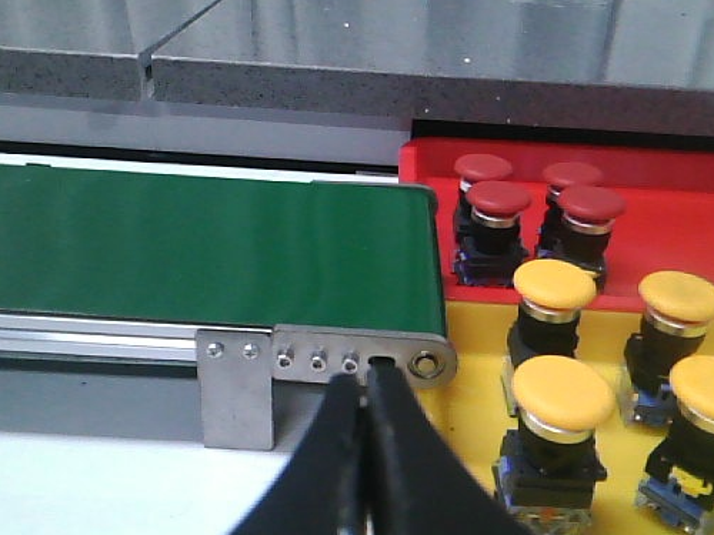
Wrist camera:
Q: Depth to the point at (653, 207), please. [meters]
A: 0.576 meters
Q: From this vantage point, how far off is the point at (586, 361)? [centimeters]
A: 40.4 centimeters
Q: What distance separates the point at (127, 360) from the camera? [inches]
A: 12.6 inches
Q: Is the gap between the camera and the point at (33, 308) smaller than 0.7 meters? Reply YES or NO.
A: YES
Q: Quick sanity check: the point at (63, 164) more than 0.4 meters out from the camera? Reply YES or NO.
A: YES
